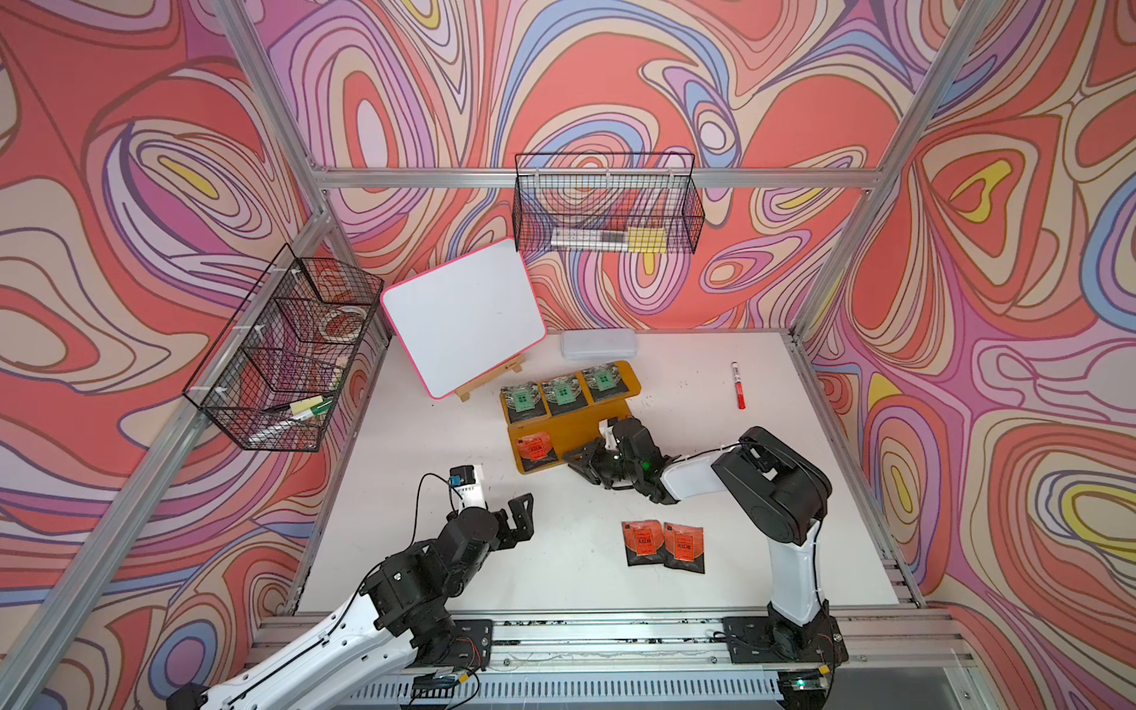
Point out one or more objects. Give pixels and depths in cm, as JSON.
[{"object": "tape roll in basket", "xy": [336, 325], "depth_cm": 89.0}, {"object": "white plastic pencil case", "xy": [577, 344], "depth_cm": 119.5}, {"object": "wooden whiteboard easel stand", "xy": [463, 393], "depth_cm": 104.8}, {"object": "yellow sticky notes block", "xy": [640, 239], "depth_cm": 83.5}]
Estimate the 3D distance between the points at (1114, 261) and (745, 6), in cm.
63.7
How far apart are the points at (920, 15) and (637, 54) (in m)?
0.469
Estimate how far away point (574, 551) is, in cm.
85.3
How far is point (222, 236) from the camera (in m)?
0.692
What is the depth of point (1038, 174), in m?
0.622
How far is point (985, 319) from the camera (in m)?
0.696
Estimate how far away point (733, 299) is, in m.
1.182
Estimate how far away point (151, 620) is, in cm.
57.2
